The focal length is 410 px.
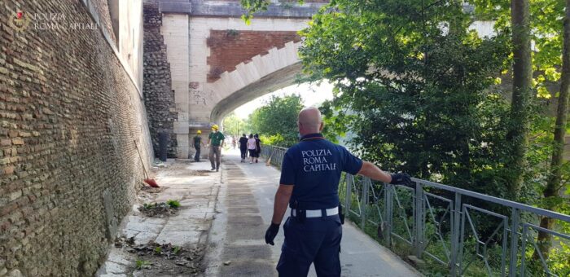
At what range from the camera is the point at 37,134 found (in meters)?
3.25

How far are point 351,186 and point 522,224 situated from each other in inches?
148

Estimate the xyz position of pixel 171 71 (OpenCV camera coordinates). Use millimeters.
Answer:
(-4739, -2803, 17031)

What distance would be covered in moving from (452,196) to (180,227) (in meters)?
4.66

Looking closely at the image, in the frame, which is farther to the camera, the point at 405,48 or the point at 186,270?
the point at 405,48

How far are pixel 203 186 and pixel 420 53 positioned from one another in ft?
19.8

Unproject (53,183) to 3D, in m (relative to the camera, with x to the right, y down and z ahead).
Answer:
(-1.96, 0.38, 3.45)

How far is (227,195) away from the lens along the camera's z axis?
361 inches

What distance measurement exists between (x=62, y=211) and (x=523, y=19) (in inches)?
304

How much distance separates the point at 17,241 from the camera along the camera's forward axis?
2.62 metres

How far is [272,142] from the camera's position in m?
22.5

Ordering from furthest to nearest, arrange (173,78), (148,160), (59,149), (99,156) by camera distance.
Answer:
(173,78)
(148,160)
(99,156)
(59,149)

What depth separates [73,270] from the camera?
357 centimetres

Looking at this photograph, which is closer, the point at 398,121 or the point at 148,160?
the point at 398,121

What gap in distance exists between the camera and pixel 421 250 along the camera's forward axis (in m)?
4.78

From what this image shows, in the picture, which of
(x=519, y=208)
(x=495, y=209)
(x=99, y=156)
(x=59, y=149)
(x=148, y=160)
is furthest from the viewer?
(x=148, y=160)

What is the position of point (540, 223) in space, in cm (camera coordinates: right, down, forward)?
(424, 141, 677)

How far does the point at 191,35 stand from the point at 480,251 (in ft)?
46.8

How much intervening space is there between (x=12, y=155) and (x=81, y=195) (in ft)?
5.19

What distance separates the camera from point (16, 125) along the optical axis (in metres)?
2.85

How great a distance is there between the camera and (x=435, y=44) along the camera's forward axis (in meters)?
7.39

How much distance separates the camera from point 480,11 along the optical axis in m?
9.34

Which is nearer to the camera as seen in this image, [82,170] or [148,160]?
[82,170]
